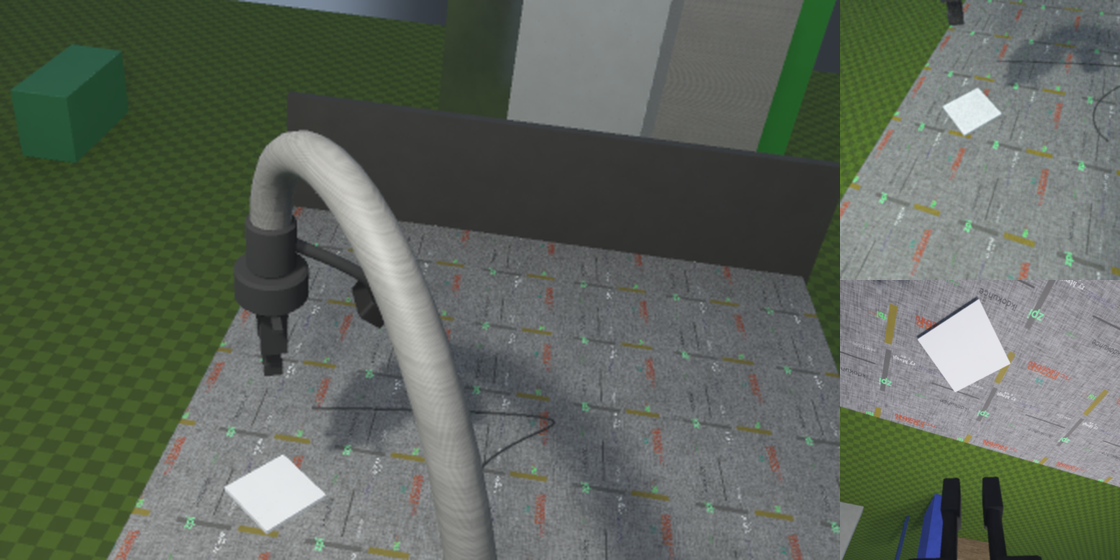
> Tell me how far it is between the point at column 1020, row 521 and the tile seen at column 965, row 347. Answer in inches. A rough figure will do.
roughly 97 in
> Can you tell how far the tile seen at column 965, row 347 is from the camera (inches)? A rough figure will do.
It's about 11 in away.
> Give me the direct distance from the point at column 930, row 306 to the point at column 1109, row 500. Answer in inches. A rough figure will do.
I get 99 in.
> Judge whether the point at column 867, row 462 lies more than 100 in away from the camera.
no
> As seen in the photo, which lies farther from the camera: the point at column 1004, row 413 or the point at column 930, row 306?
the point at column 1004, row 413
> Check whether the point at column 1020, row 521 lies at a greater depth than the point at column 997, row 421.
yes
